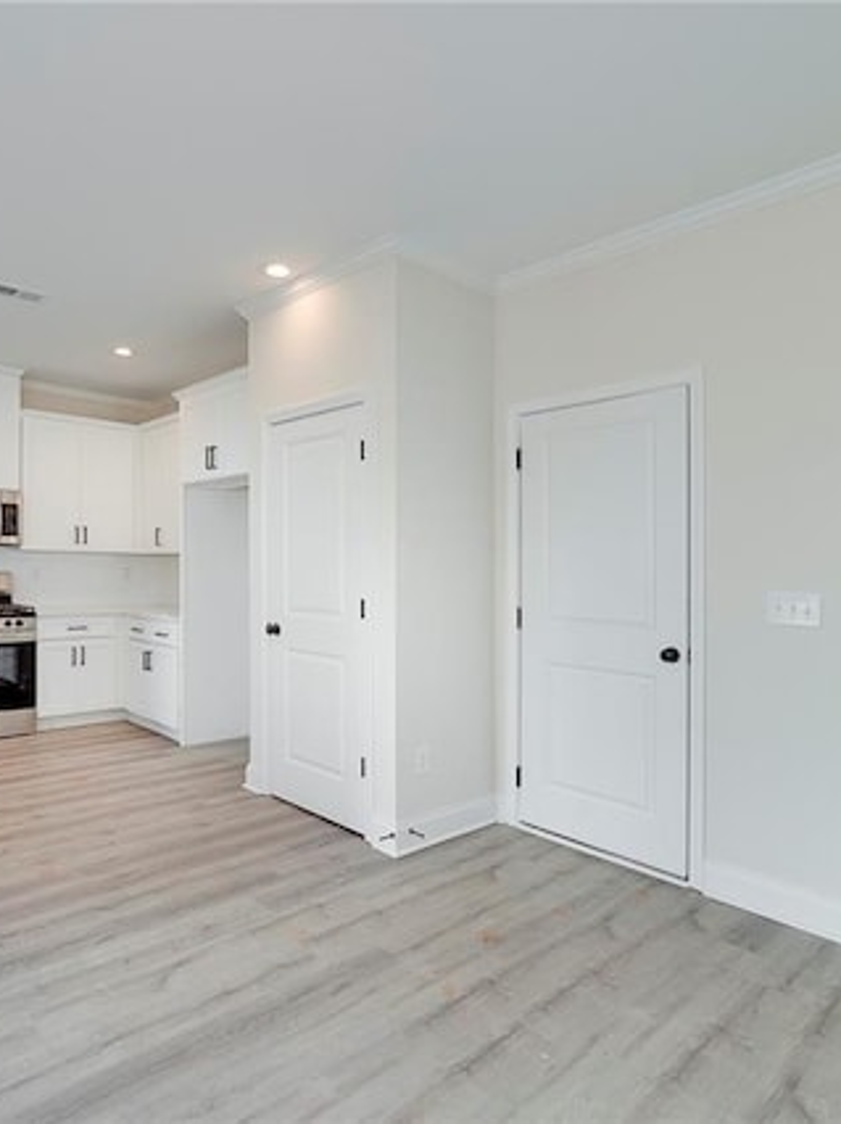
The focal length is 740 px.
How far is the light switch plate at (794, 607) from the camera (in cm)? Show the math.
Endpoints: (766, 608), (822, 610)
True span ≈ 21.1 cm
Apparent span = √((822 - 766)² + (610 - 608)²) = 56 px
Distance = focal length × true span / apparent span = 740 × 21.1 / 56 = 278.8 cm
